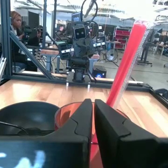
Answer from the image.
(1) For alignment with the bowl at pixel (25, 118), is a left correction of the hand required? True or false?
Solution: true
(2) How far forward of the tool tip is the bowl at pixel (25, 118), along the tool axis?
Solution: 21.5 cm
